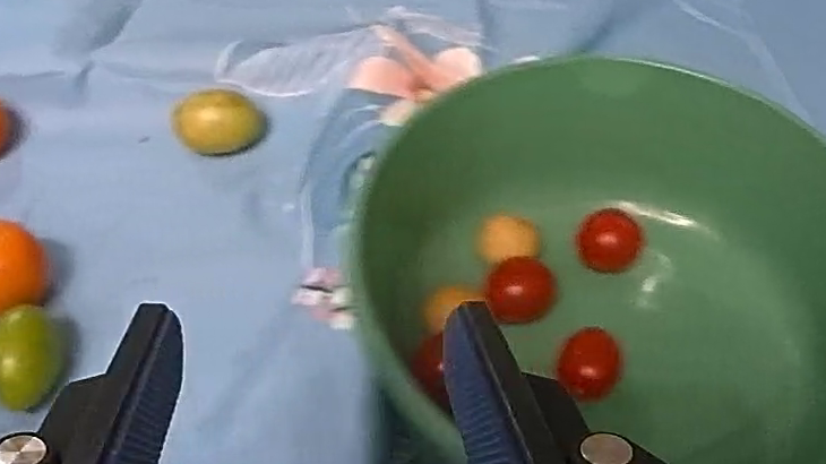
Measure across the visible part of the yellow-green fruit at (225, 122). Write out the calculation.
True size ≈ 5.0 cm
Edge pixels: (172, 122), (265, 122)
Size in the image = 265 − 172 = 93 px
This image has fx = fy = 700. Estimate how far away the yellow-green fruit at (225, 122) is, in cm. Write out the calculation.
Distance = focal length × true size ÷ size in the image = 700 × 5.0 ÷ 93 = 37.6 cm
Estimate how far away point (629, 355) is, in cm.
25.6
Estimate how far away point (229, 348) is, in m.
0.28
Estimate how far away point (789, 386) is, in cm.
21.8
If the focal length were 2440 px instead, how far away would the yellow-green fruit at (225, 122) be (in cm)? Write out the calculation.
Distance = focal length × true size ÷ size in the image = 2440 × 5.0 ÷ 93 = 131.2 cm
